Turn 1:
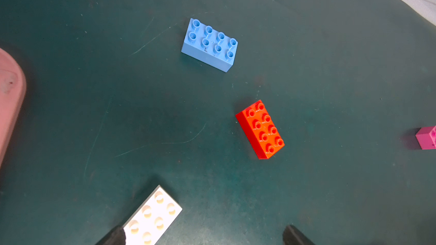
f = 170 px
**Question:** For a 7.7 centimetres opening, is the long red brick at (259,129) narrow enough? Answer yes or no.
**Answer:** yes

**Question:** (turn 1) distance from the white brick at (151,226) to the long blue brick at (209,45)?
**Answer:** 19 centimetres

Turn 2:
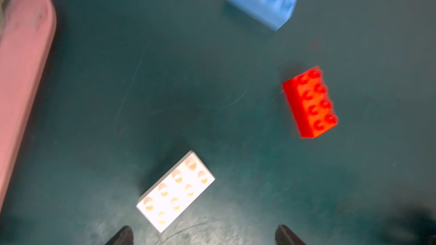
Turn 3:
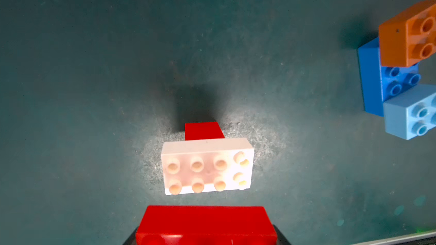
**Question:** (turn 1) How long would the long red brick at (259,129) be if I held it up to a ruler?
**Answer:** 6 centimetres

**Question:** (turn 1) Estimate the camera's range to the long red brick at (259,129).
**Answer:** 21 centimetres

